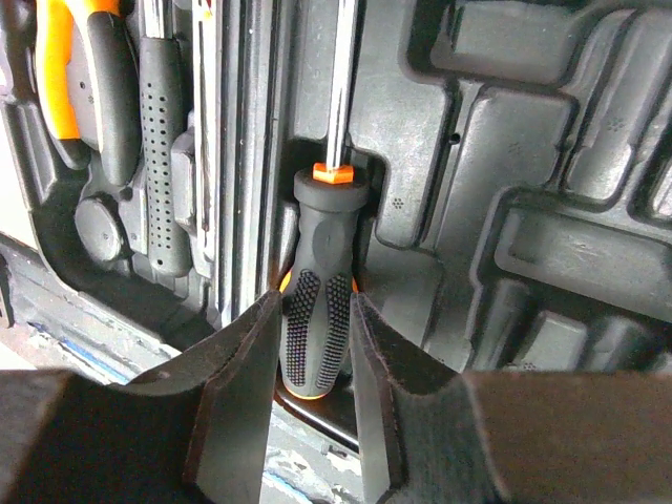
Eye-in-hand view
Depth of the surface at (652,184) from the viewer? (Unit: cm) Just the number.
9.6
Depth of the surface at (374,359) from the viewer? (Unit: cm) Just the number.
8.6
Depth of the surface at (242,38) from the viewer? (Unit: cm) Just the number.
12.5
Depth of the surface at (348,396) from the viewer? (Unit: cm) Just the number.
17.0
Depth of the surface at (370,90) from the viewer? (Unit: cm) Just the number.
11.8
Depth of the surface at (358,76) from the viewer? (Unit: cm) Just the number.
11.9
